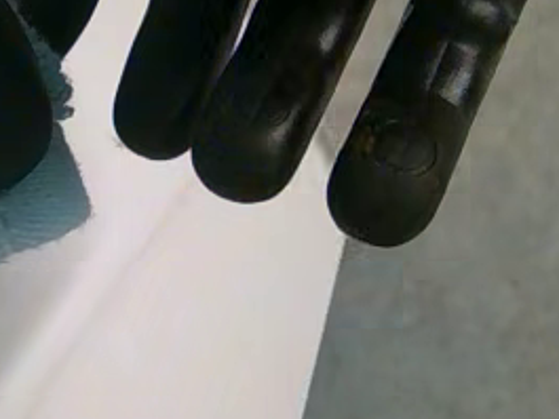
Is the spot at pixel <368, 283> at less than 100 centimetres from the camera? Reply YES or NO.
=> YES
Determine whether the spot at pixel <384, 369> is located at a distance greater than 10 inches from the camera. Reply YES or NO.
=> YES
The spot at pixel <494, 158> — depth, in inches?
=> Approximately 24.7 inches
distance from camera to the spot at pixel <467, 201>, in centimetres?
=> Approximately 64.5 centimetres
